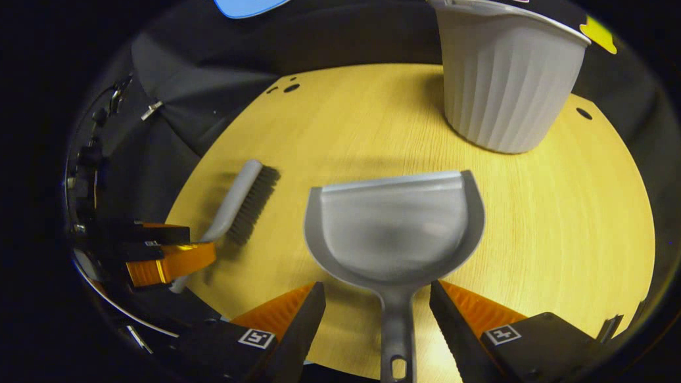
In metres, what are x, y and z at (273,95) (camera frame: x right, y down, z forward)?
(-0.234, -0.356, 0.607)

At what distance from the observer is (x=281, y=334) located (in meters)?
0.08

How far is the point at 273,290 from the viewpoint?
24.4 centimetres

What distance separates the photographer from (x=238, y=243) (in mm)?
302

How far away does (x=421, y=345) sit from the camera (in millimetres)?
151

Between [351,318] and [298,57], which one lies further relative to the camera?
[298,57]

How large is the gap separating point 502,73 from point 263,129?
19.50 inches

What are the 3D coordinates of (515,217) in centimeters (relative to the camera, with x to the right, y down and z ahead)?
(21.4, 3.5, 19.3)

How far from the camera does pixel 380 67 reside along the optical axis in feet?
1.68

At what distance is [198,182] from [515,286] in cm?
64.0

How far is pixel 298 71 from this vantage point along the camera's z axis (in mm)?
620

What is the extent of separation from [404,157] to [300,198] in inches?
6.82

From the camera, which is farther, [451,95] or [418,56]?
[418,56]

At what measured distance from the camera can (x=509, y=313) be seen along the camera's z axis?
6.8cm

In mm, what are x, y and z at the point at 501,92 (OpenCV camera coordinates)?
(157, -118, 144)

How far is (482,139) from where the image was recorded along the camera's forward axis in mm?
238

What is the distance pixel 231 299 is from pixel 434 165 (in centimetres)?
38.2

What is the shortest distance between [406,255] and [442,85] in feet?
1.40

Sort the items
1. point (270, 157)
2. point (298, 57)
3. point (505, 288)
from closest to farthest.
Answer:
point (505, 288), point (270, 157), point (298, 57)

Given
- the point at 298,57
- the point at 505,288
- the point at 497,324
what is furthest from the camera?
the point at 298,57

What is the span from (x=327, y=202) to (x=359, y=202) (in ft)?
0.15

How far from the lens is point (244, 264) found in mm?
278

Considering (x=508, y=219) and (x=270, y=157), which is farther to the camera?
(x=270, y=157)
